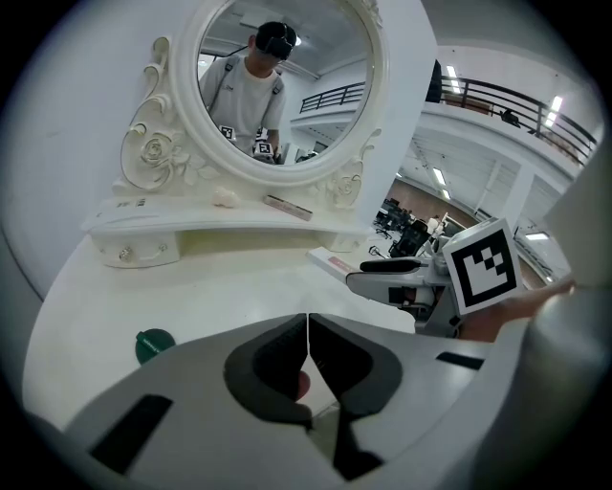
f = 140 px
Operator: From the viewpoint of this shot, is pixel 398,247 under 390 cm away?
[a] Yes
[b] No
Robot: a
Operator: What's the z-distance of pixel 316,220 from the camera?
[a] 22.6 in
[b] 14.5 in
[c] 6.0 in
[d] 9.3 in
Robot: b
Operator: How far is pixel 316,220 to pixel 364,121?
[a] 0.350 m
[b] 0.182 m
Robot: a
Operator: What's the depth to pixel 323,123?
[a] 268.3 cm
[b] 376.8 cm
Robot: b
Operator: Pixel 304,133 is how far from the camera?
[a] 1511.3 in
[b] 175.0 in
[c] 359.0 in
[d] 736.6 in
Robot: b
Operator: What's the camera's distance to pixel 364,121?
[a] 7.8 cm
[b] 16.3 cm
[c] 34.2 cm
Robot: c
